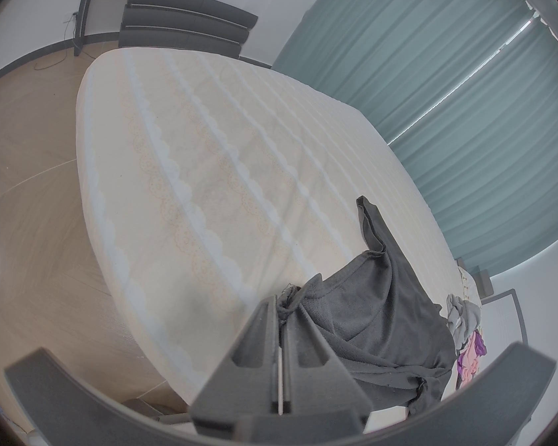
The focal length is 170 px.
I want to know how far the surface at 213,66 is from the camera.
0.268 metres.
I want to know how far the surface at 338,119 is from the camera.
0.544 metres.
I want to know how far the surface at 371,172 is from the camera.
0.453 metres.
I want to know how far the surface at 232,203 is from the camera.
0.171 metres.
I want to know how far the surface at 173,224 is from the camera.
0.132 metres.
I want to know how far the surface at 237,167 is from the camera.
0.192 metres.
